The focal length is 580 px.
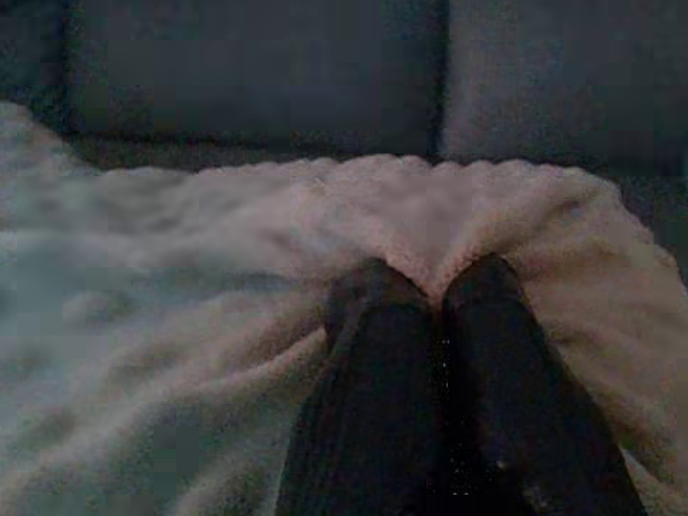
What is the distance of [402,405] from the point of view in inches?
2.44

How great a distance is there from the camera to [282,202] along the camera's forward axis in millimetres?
119

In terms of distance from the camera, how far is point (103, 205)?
0.157m

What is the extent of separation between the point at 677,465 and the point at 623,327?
0.087ft

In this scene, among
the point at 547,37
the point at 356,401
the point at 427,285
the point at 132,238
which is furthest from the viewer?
the point at 547,37

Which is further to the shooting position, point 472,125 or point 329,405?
point 472,125

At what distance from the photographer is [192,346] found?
102mm

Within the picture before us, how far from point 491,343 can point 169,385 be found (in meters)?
0.052

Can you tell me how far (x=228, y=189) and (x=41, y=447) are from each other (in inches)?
3.15

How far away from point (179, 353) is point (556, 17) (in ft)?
2.293

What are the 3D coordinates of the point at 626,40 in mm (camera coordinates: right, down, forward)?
(332, -256, 646)

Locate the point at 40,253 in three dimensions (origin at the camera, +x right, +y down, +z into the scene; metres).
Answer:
(-0.062, -0.001, 0.122)

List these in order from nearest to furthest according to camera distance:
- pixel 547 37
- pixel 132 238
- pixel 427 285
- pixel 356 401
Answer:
pixel 356 401
pixel 427 285
pixel 132 238
pixel 547 37

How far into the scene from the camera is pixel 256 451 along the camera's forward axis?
0.286ft

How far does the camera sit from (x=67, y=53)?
842 millimetres

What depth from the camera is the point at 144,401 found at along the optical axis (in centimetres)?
9.0

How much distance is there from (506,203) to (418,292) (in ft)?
0.114

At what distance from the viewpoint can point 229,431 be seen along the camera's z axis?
0.088 metres

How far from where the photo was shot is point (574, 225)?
116 mm

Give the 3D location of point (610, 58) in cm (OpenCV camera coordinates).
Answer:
(31.8, -23.7, 65.6)

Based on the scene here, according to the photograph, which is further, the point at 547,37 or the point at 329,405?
the point at 547,37

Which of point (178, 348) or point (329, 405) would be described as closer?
point (329, 405)

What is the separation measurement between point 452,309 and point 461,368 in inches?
0.49
